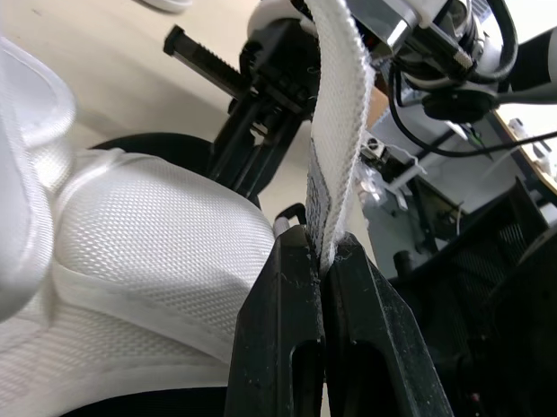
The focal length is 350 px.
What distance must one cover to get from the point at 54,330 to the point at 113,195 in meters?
0.040

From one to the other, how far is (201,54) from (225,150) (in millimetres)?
59

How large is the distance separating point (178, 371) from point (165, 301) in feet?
0.051

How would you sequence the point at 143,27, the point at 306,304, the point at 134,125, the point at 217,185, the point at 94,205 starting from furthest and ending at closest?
1. the point at 143,27
2. the point at 134,125
3. the point at 217,185
4. the point at 94,205
5. the point at 306,304

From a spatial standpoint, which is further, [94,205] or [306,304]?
[94,205]

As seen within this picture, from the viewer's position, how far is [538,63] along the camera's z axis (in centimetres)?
27.6

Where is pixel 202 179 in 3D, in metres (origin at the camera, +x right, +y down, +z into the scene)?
(-0.029, -0.011, 0.137)

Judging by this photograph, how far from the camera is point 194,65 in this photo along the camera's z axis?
17.8cm

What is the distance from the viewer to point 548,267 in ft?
0.807

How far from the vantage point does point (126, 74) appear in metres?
0.225

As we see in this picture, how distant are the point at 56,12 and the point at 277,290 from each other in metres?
0.248

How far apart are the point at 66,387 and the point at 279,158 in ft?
0.389

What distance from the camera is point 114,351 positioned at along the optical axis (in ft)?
0.242

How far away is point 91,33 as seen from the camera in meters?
0.228

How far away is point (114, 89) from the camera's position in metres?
0.211

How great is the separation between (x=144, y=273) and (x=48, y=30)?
19.8 cm

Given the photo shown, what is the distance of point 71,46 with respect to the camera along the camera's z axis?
0.688ft

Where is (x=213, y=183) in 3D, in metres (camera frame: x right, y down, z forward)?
(-0.026, -0.010, 0.139)

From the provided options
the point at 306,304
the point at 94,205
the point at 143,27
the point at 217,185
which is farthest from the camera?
the point at 143,27

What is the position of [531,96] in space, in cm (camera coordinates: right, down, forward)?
(20.8, -9.2, 28.6)

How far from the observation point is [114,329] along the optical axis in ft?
0.251

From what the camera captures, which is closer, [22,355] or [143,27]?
[22,355]

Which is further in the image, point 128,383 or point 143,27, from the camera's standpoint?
point 143,27
